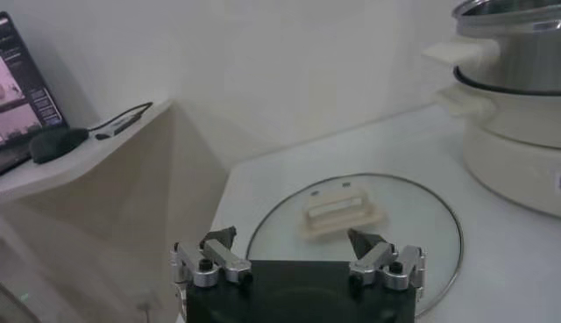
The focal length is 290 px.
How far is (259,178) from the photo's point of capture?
2.003 ft

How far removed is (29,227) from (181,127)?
1.989 ft

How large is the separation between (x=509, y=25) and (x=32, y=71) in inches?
31.29

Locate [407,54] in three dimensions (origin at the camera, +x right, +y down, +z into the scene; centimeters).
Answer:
(26.1, -22.4, 59.6)

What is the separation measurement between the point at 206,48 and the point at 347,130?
357 millimetres

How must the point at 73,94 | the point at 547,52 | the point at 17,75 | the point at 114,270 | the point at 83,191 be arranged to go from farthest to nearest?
the point at 114,270 > the point at 83,191 > the point at 73,94 > the point at 17,75 > the point at 547,52

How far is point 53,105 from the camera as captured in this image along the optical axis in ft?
2.01

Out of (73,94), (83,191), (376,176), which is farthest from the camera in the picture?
(83,191)

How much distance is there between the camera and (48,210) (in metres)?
0.82

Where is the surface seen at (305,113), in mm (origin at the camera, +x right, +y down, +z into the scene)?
(54, -112, 660)

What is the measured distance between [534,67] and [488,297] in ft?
0.70

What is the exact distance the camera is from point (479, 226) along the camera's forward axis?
1.105 ft

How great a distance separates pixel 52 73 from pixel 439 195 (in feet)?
2.64

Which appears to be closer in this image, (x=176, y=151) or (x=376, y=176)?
(x=376, y=176)

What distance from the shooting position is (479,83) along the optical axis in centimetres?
31.2

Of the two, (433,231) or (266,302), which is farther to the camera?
(433,231)

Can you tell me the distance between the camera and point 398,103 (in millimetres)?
643

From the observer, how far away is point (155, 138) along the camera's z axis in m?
0.70

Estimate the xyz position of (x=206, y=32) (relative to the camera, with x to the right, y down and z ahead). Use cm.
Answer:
(-15.4, -26.5, 58.7)

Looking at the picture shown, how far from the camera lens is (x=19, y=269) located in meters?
0.91

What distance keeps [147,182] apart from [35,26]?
0.40 meters

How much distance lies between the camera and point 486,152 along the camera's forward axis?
0.35m

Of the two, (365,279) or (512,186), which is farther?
(512,186)
